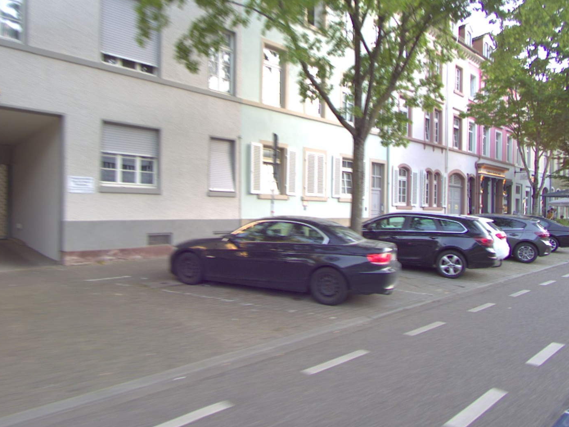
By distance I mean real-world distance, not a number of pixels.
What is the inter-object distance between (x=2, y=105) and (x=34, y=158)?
340 centimetres

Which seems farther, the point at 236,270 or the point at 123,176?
the point at 123,176

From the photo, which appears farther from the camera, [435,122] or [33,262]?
[435,122]

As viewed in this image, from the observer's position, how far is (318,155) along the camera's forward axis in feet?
50.7

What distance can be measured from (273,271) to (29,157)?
30.7 feet

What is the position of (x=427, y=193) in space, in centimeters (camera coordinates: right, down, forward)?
(729, -97, 2150)

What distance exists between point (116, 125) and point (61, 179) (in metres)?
1.94

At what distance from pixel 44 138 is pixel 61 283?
5.20m

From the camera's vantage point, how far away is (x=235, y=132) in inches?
495

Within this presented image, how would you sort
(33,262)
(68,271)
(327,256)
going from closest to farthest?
(327,256) < (68,271) < (33,262)

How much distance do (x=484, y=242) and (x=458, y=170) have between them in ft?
51.8

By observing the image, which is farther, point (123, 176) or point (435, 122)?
point (435, 122)

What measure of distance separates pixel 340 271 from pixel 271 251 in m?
1.22

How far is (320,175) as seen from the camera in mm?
15559

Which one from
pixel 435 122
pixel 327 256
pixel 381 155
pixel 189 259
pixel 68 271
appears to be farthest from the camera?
pixel 435 122

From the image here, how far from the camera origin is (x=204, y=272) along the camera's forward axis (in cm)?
767

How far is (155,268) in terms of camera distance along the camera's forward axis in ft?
30.1

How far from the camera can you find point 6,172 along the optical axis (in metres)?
13.8

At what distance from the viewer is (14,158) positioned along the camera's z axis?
13393 millimetres

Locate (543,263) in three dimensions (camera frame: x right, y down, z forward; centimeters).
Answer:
(788, 146, 1311)

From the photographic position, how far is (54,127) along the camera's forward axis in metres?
9.89

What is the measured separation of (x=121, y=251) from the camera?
10.0 metres

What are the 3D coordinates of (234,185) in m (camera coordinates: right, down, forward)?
(-1.58, -0.83, 12.65)
